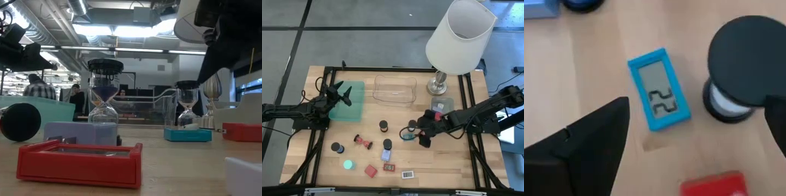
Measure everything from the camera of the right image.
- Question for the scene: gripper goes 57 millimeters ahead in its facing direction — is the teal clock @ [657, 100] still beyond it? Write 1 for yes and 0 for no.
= 1
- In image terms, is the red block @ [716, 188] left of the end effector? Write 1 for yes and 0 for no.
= 0
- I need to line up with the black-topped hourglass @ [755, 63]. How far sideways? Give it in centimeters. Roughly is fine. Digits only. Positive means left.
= -3
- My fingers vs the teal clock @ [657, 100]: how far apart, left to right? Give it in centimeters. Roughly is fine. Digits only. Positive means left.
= 3
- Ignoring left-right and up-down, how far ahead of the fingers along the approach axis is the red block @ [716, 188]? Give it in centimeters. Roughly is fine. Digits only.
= 3
